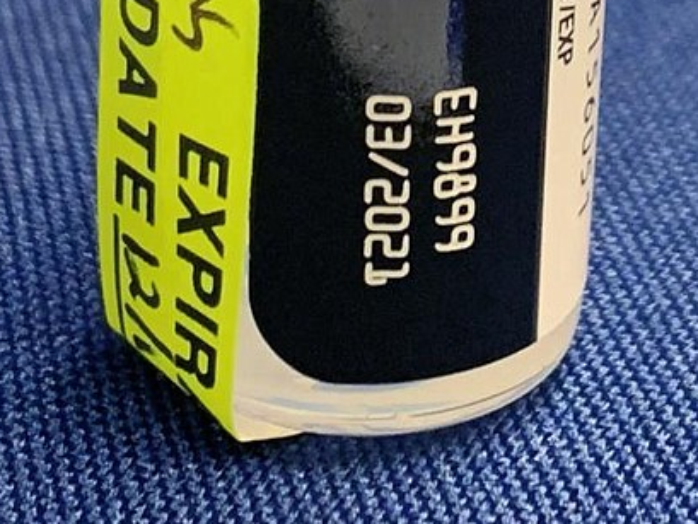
What distance is the black label section at (x=400, y=159) from the camera at (centimeters)? Leave out the unit. 9
